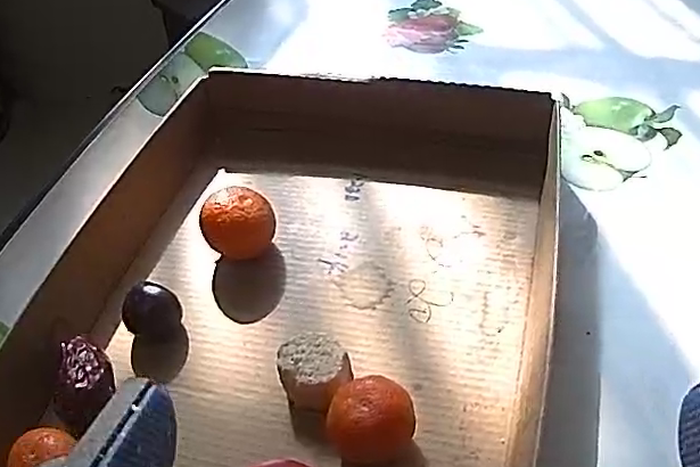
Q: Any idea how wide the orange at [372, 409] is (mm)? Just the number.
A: 30
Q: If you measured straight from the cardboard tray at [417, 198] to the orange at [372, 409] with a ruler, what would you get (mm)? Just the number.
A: 141
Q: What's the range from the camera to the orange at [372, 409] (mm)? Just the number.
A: 231
